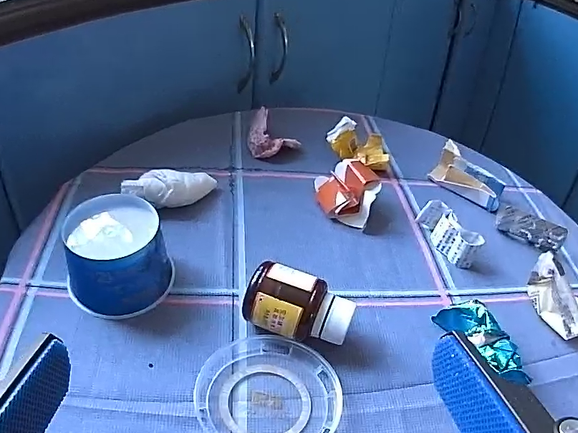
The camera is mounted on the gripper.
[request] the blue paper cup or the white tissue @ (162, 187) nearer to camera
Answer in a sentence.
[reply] The nearer one is the blue paper cup.
